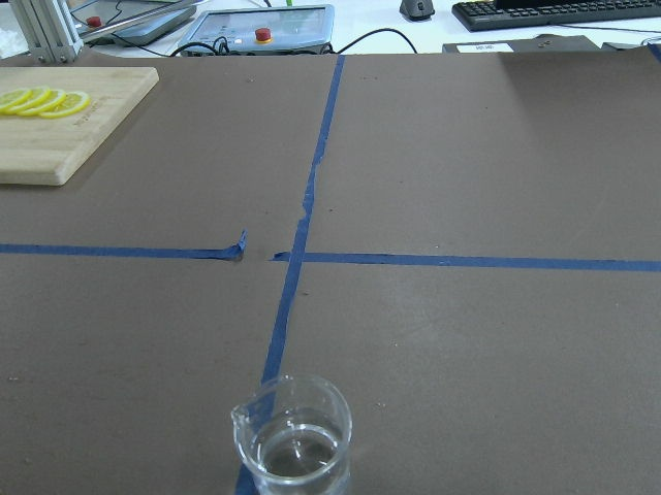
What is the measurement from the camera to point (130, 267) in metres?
0.367

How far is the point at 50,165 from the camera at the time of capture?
1.470 feet

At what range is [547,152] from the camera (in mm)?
458

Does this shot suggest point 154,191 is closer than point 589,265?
No

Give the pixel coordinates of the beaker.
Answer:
[294, 443]

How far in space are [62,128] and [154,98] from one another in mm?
121

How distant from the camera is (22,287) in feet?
1.169

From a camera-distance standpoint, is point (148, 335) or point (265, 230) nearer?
point (148, 335)

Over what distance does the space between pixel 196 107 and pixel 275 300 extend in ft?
1.068

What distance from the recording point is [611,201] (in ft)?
1.309

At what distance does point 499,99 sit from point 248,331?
0.401 metres

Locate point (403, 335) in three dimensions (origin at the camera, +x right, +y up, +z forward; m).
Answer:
(0.046, -0.058, 0.308)

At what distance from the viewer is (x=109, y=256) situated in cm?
37.8

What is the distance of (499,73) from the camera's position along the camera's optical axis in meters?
0.591

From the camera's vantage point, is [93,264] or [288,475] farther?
[93,264]

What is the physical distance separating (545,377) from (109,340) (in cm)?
27.5

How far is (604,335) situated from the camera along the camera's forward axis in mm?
302

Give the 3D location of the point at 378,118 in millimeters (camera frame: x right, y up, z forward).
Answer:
(51, 140, 522)
